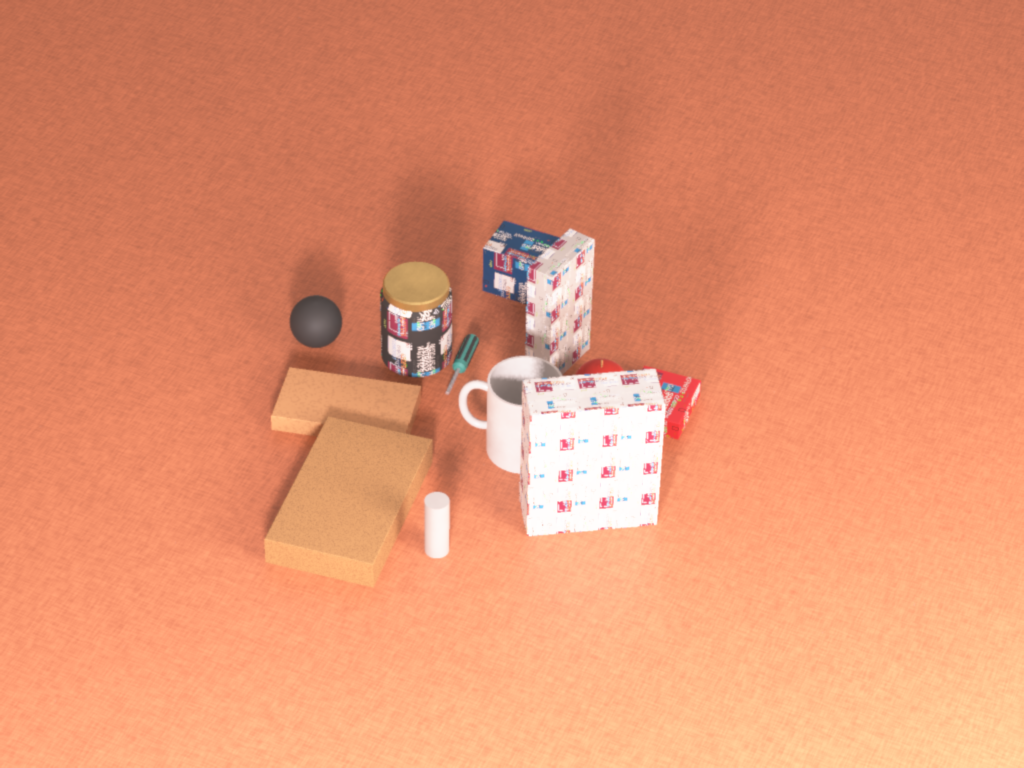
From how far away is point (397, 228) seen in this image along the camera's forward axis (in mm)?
3859

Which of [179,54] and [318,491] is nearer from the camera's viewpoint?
[318,491]

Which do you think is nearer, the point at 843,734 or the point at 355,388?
the point at 843,734

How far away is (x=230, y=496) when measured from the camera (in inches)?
136.99

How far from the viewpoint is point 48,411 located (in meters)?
3.584

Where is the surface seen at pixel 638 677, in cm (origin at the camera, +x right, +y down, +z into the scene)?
(14.2, 33.1, 327.7)

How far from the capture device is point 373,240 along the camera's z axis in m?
3.840

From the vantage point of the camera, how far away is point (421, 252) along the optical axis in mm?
3823

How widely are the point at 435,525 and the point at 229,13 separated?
1.142 m

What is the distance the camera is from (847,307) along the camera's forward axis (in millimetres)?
3756

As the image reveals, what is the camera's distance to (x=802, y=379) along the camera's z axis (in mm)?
3652

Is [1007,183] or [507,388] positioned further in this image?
[1007,183]

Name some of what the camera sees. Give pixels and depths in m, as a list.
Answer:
- box (560, 301): 3.556 m

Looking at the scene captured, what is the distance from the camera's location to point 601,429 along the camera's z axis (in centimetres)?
333.8

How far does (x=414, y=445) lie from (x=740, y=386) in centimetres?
43.5

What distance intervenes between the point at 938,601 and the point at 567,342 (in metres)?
0.579

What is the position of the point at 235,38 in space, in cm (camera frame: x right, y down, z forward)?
(-39.6, -49.5, 417.0)

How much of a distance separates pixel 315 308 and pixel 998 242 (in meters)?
0.923
